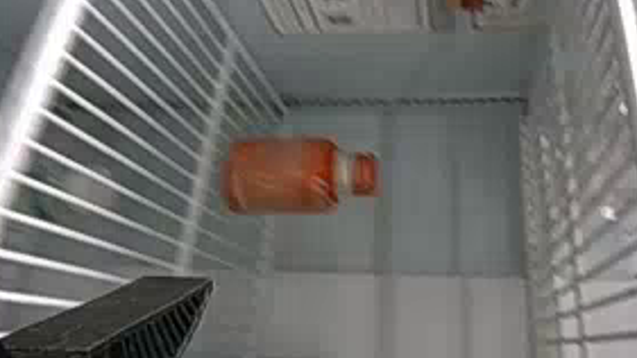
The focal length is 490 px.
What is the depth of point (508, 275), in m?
0.507
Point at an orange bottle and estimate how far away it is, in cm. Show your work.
Position in the image: (289, 175)
Opposite edges: (223, 176), (375, 176)
Span in the image = 375 − 223 = 152 px
Actual span ≈ 12.5 cm
Distance from the camera = focal length × actual span ÷ span in the image = 490 × 12.5 ÷ 152 = 40.3 cm
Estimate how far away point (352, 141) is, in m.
0.586
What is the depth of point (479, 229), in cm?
53.1
